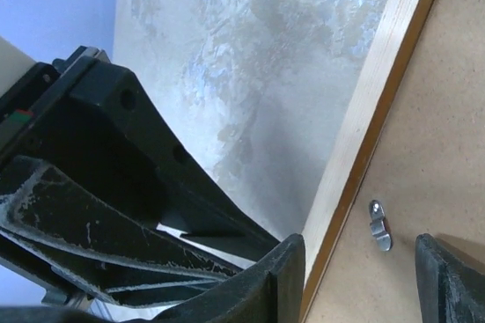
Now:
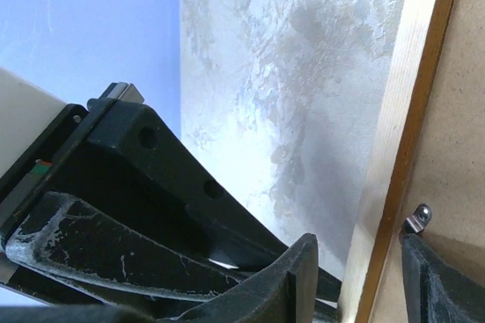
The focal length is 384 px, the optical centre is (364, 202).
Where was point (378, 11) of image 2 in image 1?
[340, 17]
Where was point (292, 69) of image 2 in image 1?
[249, 53]
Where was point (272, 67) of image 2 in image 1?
[227, 47]
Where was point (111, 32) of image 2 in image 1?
out of view
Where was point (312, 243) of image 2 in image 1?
on the gripper
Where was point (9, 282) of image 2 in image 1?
out of view
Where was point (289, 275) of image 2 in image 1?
on the gripper
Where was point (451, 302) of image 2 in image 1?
on the gripper
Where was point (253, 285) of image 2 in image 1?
on the gripper
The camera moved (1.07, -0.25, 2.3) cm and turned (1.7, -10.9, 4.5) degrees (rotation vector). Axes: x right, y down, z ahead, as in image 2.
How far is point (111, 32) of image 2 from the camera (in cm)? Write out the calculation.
Same point in image 1: out of view, so can't triangulate
Estimated depth ≈ 42.6 cm
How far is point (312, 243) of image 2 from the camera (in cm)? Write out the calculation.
Same point in image 1: it moves with the camera, so can't triangulate
Estimated depth ≈ 13.1 cm
